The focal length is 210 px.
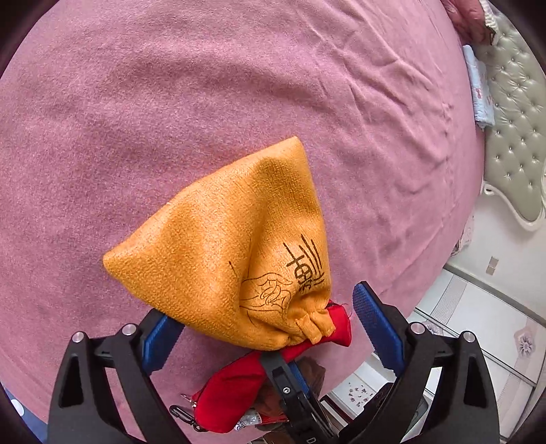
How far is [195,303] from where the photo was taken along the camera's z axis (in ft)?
0.26

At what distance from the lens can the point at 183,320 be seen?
7.8 cm

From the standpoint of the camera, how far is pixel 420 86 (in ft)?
0.63

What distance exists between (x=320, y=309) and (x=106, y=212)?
0.14 meters

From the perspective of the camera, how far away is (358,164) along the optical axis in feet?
0.55

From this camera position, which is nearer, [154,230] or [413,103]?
[154,230]

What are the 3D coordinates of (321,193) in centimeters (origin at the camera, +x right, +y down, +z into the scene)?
(3.6, -2.6, 15.4)

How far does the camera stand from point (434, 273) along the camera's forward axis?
0.55m

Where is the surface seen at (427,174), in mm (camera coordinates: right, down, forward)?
(243, -85, 258)

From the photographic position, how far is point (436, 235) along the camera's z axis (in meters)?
0.38

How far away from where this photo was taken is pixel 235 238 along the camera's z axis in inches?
3.58

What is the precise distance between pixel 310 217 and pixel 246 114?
6.9 cm

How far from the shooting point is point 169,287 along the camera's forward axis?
0.07 meters

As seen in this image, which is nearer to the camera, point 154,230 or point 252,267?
point 154,230

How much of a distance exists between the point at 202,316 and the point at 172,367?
4.27 inches

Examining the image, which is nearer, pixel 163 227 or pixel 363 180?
pixel 163 227

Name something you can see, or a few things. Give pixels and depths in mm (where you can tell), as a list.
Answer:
- red bag [232, 393]: 132 mm
- orange drawstring pouch [235, 260]: 90 mm
- light blue cloth [481, 92]
- tufted headboard [512, 137]
- black clip [184, 415]
- pink bedspread [171, 102]: 83 mm

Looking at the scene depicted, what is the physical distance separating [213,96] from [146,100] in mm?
37
